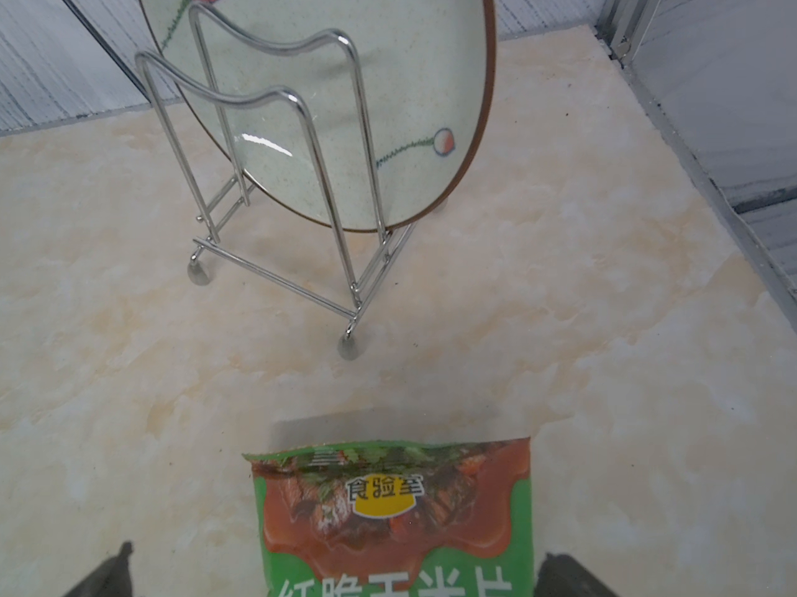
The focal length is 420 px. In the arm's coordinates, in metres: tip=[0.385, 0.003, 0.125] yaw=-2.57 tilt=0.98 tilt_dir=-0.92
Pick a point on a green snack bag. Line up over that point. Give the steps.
Green snack bag: at (397, 573)
Where the gripper would land: (363, 569)
Gap right in the picture ≈ 0.012 m
Gap up in the picture ≈ 0.000 m
Picture right, in the arm's axes = (cos(yaw), sin(yaw)) = (cos(-2.57), sin(-2.57)) = (-0.841, -0.541)
Picture up, in the arm's axes = (-sin(yaw), cos(yaw)) = (0.541, -0.841)
Move = gap right * picture right + gap up * picture up = 0.012 * (-0.841, -0.541) + 0.000 * (0.541, -0.841) = (-0.010, -0.006) m
Target = tip + move = (0.385, 0.003) + (-0.010, -0.006) = (0.375, -0.003) m
Distance to move = sqrt((-0.010)^2 + (-0.006)^2) = 0.012 m
Lined up before the move (within 0.02 m)? 0.012 < 0.02, so yes
